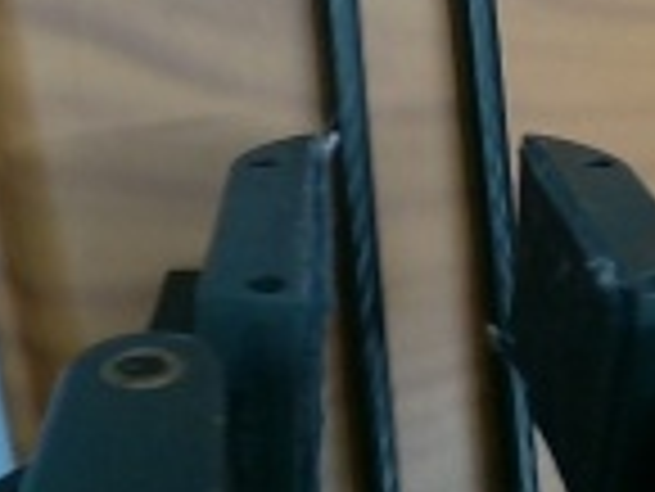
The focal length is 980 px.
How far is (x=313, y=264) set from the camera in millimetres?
83

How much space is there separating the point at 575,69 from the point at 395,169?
0.032m

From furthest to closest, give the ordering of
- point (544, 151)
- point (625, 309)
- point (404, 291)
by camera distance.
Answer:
point (404, 291) > point (544, 151) > point (625, 309)

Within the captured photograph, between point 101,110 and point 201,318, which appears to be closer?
point 201,318

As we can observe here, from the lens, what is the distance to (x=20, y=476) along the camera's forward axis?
7.7 cm

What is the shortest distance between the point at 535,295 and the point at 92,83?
2.24 inches

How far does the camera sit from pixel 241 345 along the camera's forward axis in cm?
7.9

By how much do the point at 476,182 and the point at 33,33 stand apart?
0.192 ft

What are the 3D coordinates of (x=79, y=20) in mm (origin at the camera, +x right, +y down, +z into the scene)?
(-29, -26, 114)

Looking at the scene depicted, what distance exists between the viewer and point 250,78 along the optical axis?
0.121 m

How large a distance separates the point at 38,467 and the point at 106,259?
0.051 metres

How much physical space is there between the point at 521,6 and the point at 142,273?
6.3 cm

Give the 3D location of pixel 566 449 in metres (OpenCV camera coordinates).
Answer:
(0.021, 0.018, 0.086)

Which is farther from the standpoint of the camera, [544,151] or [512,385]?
[512,385]

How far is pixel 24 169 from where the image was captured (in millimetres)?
112

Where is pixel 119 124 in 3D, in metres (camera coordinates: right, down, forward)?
(-0.024, -0.014, 0.115)

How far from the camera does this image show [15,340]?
0.357 feet

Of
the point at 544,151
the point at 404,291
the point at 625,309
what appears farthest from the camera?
the point at 404,291

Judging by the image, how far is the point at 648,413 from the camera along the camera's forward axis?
7.8cm

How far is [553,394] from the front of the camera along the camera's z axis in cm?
8.8

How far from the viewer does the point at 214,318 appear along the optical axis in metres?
0.078

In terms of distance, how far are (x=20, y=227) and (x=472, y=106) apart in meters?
0.059

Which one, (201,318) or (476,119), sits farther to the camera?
(476,119)
